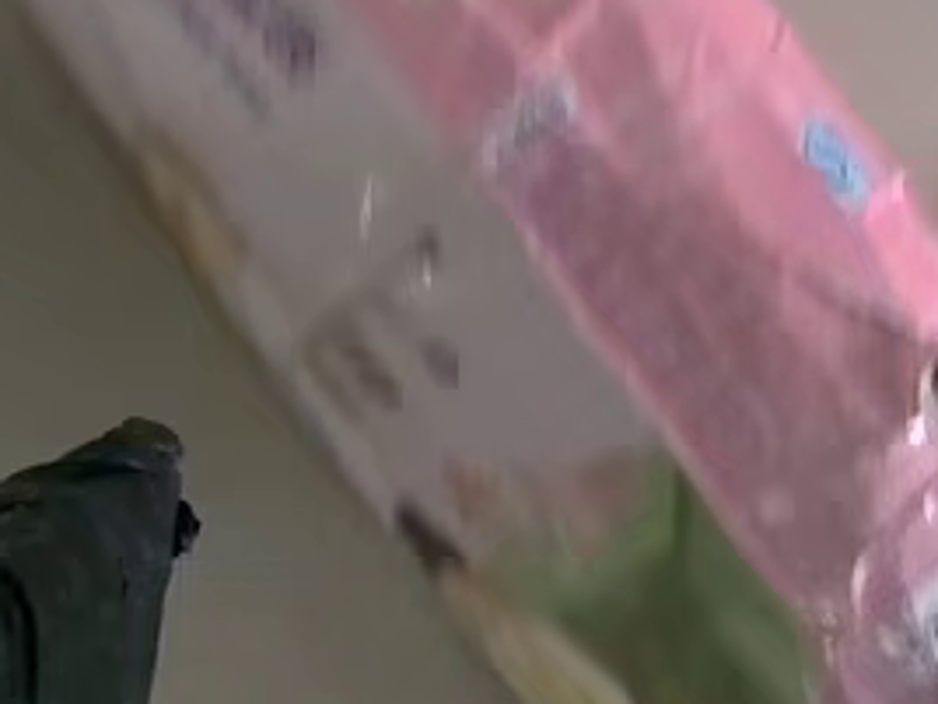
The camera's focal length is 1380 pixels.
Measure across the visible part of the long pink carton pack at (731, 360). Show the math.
True span ≈ 6.6 cm
Endpoints: (430, 573), (925, 225)
Span in the image = √((925 − 430)² + (573 − 225)²) = 605 px
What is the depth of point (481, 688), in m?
0.17
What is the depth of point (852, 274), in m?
0.13
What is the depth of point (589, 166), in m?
0.13
